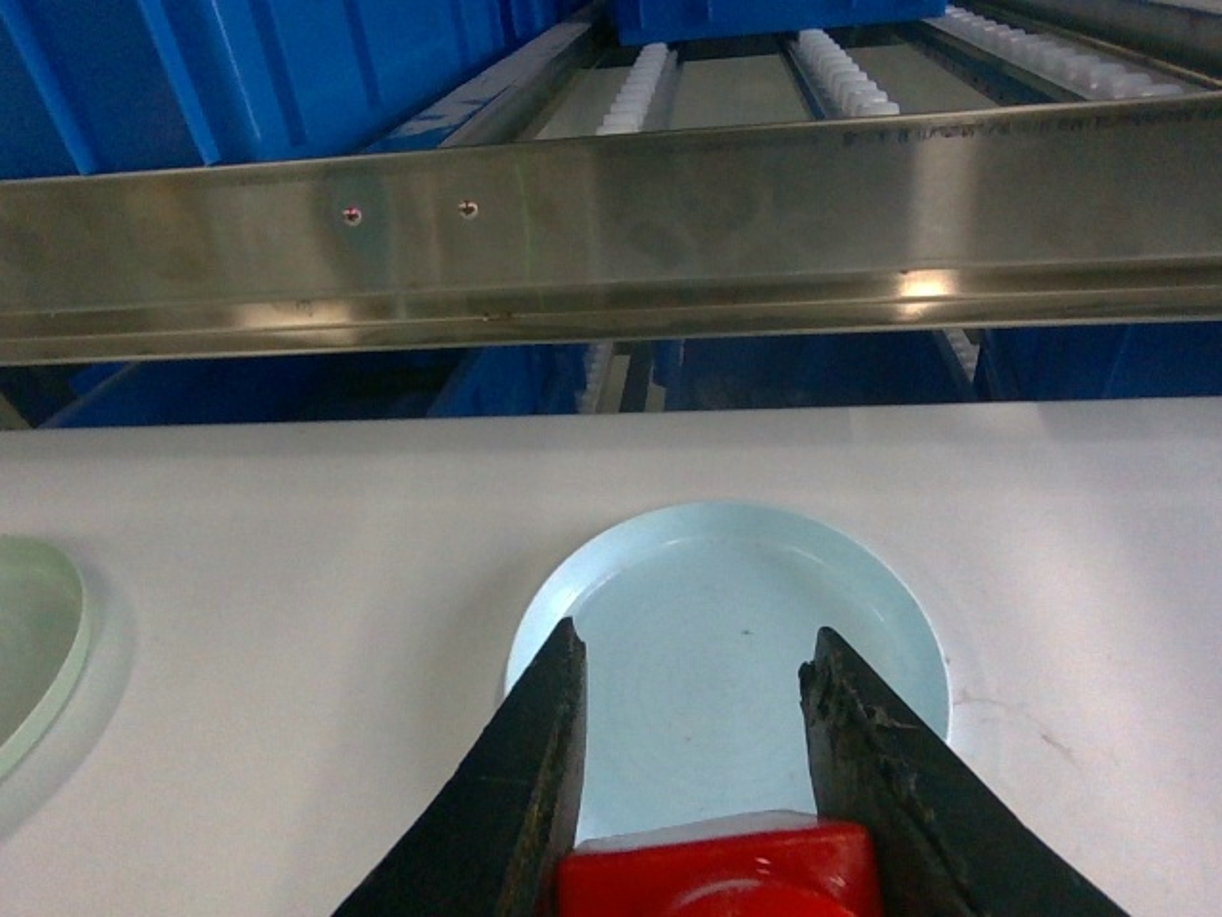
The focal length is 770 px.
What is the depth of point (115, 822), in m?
0.324
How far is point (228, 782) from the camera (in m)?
0.333
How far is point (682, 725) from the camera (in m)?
0.328
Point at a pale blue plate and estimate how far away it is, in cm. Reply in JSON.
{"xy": [697, 602], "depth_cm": 37.0}
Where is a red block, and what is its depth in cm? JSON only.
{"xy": [808, 868], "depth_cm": 7.2}
